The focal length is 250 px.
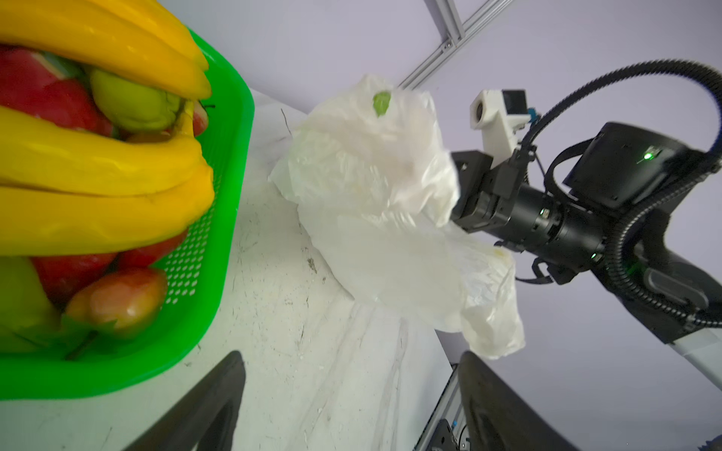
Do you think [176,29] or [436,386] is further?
[436,386]

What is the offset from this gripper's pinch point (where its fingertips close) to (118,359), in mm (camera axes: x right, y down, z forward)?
(-141, 27, 59)

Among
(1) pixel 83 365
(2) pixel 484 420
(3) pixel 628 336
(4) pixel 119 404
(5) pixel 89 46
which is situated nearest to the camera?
(2) pixel 484 420

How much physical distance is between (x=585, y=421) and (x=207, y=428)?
0.813 m

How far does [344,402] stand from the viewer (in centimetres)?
36.6

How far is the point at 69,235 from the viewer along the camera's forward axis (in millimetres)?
152

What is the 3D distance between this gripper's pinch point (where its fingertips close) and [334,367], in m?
0.326

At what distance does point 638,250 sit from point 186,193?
1.230ft

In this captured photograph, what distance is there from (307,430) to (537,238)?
1.074 ft

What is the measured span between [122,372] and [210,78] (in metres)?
0.344

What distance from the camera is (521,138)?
26.5cm

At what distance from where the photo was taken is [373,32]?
57.8 cm

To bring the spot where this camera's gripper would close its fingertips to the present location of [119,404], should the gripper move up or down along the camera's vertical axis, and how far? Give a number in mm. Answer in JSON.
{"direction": "down", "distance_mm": 89}

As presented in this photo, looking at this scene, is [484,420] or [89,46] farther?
[89,46]

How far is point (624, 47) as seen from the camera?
51.0cm

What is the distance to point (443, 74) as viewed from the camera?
2.334 feet

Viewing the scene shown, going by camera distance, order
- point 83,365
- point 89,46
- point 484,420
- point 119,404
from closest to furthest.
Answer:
1. point 484,420
2. point 83,365
3. point 89,46
4. point 119,404

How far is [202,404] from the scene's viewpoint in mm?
70

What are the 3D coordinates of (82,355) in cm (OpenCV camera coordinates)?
(-18.2, 8.4, 17.0)

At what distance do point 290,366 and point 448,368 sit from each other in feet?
1.552

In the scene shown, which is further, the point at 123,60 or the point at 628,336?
the point at 628,336

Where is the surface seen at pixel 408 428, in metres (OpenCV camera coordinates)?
(0.093, 0.333, 0.438)

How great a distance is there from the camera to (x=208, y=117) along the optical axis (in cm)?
35.0

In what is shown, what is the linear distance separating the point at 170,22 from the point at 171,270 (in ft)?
0.684

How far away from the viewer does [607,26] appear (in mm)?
523

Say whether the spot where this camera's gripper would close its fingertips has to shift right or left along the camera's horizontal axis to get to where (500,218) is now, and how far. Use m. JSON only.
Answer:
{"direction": "right", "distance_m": 0.123}

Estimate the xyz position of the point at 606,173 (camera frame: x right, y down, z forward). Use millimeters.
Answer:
(211, -38, 212)
